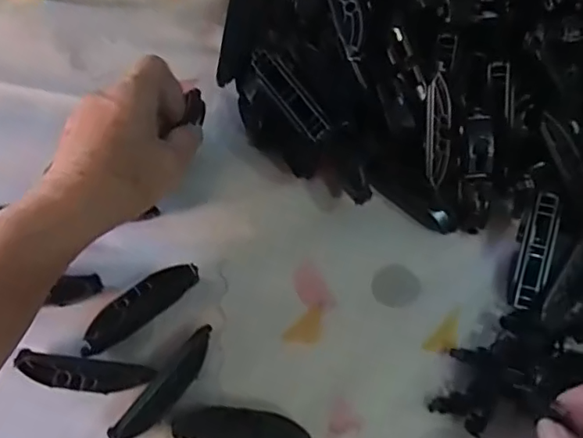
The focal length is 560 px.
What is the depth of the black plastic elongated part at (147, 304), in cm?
34.8
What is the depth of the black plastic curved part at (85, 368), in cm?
33.1
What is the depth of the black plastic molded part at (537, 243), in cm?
36.1
